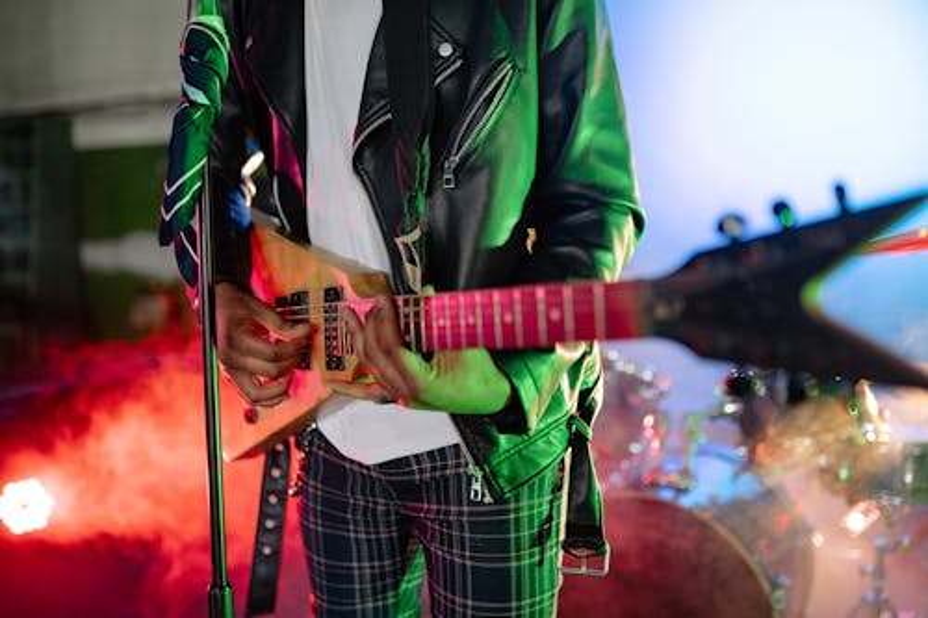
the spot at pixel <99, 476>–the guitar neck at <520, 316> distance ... 2.10 meters.
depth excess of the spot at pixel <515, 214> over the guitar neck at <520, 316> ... 0.18 meters.
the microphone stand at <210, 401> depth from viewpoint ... 1.21 meters.
